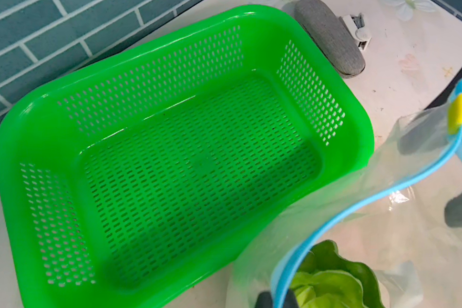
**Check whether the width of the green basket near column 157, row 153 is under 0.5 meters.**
yes

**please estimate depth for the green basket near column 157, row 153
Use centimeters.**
43.3 centimeters

